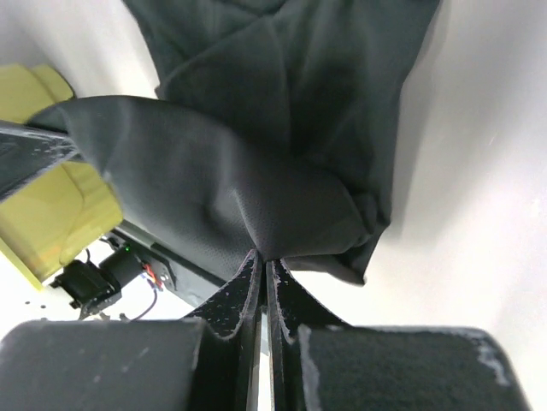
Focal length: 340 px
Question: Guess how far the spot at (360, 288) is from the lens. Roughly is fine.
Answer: 31 centimeters

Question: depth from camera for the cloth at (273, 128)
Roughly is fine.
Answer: 25 centimeters

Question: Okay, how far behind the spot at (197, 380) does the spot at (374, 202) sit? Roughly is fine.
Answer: 20 centimeters

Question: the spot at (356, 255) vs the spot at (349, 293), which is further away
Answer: the spot at (349, 293)

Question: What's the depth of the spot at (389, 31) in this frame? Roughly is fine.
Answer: 17 centimeters

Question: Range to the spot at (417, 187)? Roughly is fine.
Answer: 22 centimeters

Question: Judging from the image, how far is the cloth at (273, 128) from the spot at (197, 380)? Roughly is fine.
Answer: 23 centimeters

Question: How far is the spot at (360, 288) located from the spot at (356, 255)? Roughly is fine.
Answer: 8 centimeters

